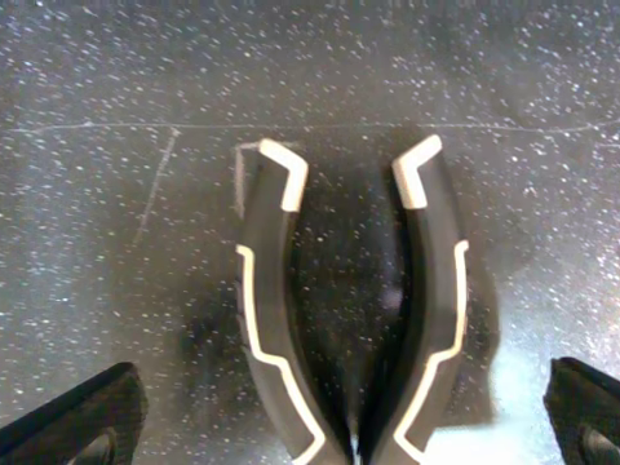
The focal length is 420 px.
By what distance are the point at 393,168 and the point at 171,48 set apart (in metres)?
0.066

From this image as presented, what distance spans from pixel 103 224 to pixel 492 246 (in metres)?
0.105

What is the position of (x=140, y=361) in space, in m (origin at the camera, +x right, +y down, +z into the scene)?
(-0.046, 0.035, 0.116)

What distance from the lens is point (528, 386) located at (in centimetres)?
11.6

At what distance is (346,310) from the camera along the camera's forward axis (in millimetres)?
115

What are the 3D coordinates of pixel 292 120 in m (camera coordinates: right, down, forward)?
(-0.004, -0.030, 0.112)

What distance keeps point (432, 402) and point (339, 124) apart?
0.074 meters

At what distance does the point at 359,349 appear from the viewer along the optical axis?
4.54 inches

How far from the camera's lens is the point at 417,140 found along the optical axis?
0.367 ft

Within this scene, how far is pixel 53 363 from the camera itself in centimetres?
11.6

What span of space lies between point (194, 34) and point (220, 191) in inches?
1.63

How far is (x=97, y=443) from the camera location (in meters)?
0.090

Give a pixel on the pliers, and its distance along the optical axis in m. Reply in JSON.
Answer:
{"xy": [275, 297], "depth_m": 0.099}

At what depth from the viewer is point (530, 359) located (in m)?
0.115

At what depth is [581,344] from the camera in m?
0.115
